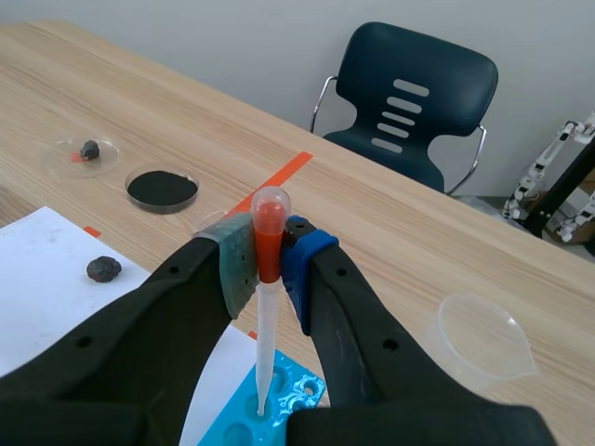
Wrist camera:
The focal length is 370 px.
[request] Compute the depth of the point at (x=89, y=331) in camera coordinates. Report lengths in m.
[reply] Approximately 0.065 m.
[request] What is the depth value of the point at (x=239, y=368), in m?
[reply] Approximately 0.322 m.
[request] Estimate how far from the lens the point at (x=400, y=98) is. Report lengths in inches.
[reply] Approximately 44.6 in.
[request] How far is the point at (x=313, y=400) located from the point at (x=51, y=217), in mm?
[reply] Approximately 344 mm.
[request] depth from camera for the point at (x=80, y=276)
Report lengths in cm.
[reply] Approximately 35.3 cm.
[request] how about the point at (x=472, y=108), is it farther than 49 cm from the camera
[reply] Yes.
